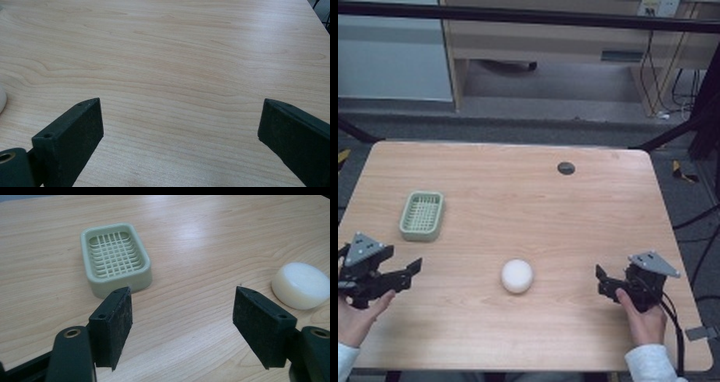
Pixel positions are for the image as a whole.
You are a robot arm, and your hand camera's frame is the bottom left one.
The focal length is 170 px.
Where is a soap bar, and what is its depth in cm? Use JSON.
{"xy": [300, 285], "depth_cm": 21.8}
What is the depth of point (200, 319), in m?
0.219
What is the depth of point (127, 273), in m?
0.216
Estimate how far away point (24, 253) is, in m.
0.275
